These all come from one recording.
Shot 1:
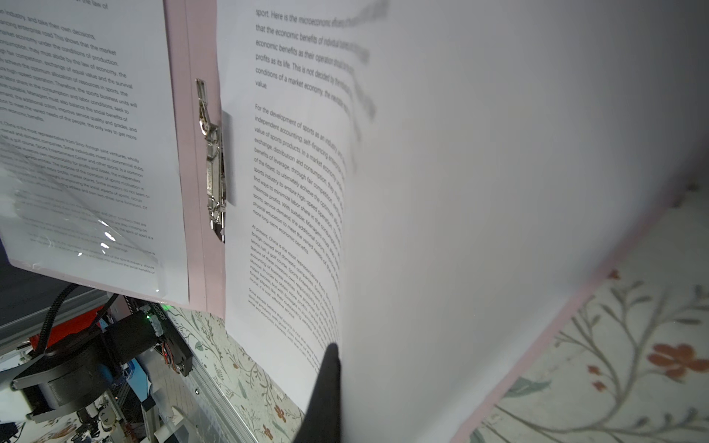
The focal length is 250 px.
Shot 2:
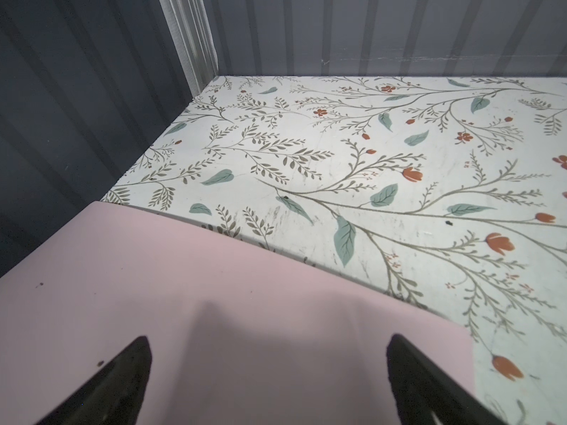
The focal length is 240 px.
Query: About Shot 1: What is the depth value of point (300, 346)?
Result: I'd estimate 0.204 m.
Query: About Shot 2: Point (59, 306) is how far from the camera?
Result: It's roughly 0.152 m from the lens.
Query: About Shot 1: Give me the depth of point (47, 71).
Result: 0.190 m.
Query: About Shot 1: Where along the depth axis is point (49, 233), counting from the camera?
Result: Maybe 0.265 m.
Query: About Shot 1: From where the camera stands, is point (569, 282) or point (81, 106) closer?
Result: Point (569, 282) is the nearer one.
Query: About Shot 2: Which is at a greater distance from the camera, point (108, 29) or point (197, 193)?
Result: I think point (108, 29).
